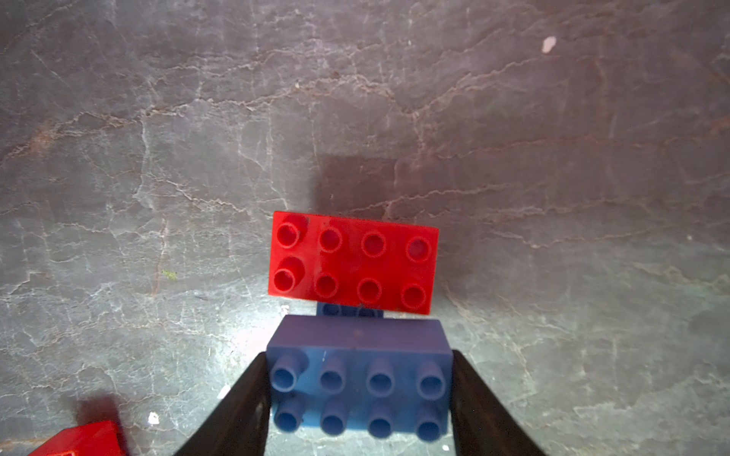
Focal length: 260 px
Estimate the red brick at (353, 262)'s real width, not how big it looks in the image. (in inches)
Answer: Looks like 1.2 in.
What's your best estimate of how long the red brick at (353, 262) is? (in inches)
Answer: close to 2.5 in
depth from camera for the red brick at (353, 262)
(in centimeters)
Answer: 9.6 cm or so.
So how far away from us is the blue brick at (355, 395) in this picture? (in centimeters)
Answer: The blue brick at (355, 395) sits about 8.7 cm away.
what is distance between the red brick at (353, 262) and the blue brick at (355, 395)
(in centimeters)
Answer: About 4.2 cm, straight-line.
